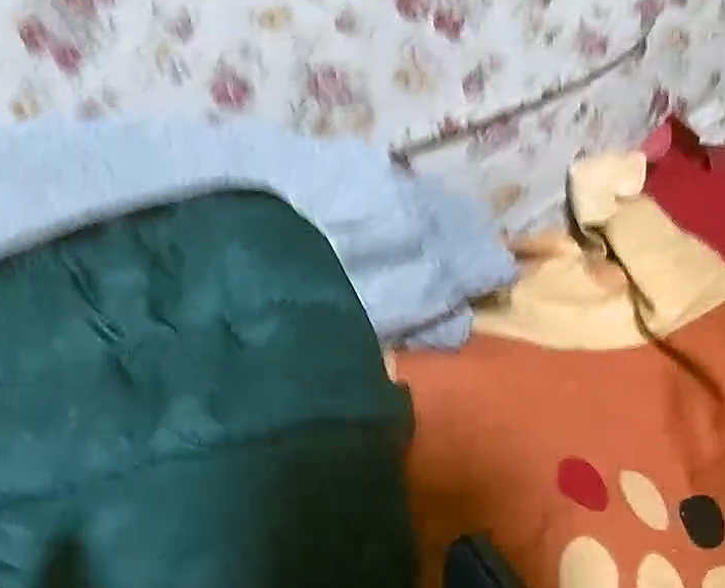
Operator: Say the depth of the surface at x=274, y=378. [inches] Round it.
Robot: 6 inches.
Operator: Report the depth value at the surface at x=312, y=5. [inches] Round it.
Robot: 16 inches.
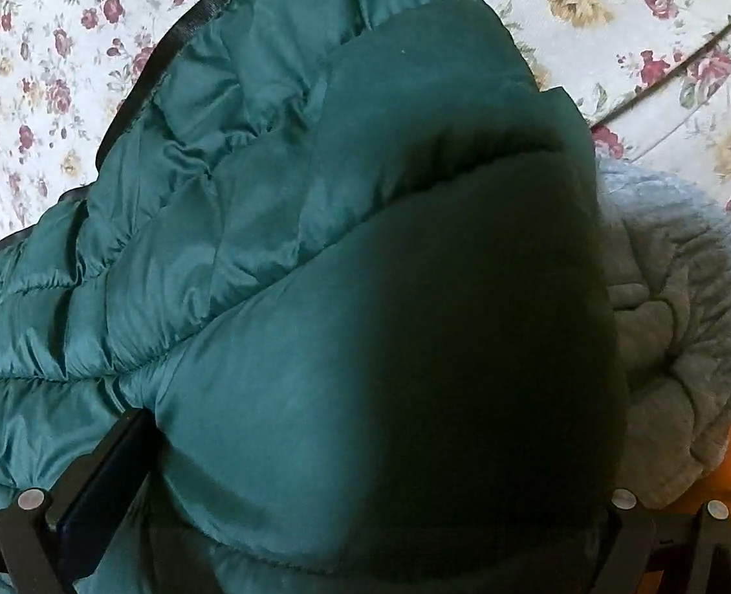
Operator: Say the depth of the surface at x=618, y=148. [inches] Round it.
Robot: 5 inches.
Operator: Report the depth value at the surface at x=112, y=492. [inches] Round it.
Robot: 3 inches.
